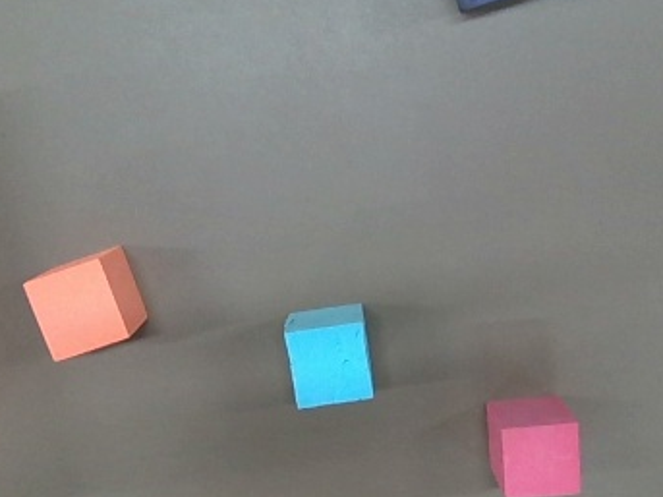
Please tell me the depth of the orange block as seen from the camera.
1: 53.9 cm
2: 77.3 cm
1
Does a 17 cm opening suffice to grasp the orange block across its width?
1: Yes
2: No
1
